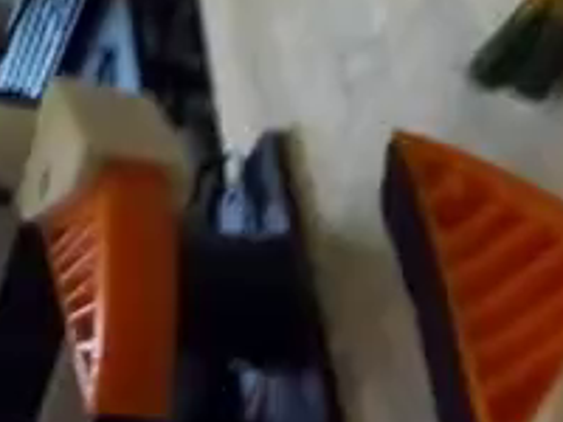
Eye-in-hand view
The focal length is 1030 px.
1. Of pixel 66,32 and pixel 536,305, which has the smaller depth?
Between pixel 66,32 and pixel 536,305, the one more in the foreground is pixel 536,305.
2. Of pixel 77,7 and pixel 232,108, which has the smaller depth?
Between pixel 77,7 and pixel 232,108, the one more in the foreground is pixel 232,108.
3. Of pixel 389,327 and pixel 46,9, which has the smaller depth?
Between pixel 389,327 and pixel 46,9, the one more in the foreground is pixel 389,327.
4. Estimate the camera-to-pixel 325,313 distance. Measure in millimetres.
The distance between the lens and pixel 325,313 is 507 millimeters.
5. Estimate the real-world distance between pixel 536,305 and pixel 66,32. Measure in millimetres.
distance from pixel 536,305 to pixel 66,32 is roughly 817 millimeters
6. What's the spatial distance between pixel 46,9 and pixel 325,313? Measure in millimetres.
Going straight from pixel 46,9 to pixel 325,313 covers 590 millimeters.
